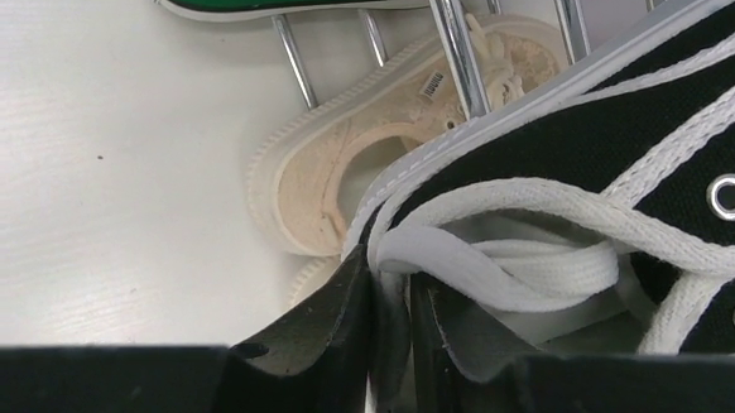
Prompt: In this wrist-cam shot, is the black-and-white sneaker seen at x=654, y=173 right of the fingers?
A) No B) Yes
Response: B

